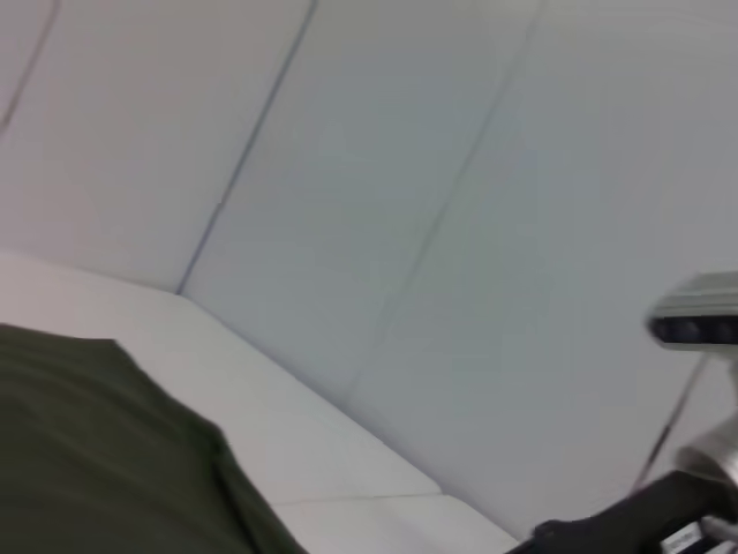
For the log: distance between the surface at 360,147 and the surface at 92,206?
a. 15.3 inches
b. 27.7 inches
a. 15.3 inches
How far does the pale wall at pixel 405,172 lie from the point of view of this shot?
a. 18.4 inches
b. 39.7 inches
b. 39.7 inches
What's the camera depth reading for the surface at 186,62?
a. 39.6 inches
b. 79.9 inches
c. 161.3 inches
a. 39.6 inches
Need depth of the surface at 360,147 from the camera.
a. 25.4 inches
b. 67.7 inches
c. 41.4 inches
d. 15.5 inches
c. 41.4 inches
